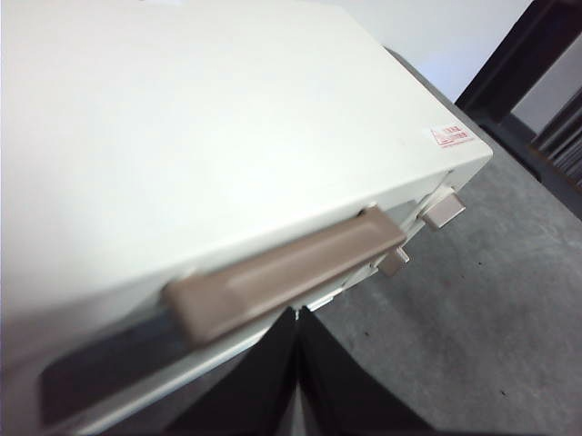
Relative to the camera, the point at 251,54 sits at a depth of 27.1 centimetres.
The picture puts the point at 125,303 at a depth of 15.0 centimetres.
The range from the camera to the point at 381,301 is 46.5 centimetres.
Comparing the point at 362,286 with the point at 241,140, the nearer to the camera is the point at 241,140.
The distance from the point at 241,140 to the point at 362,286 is 30.3 centimetres.
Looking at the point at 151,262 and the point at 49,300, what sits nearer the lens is the point at 49,300.
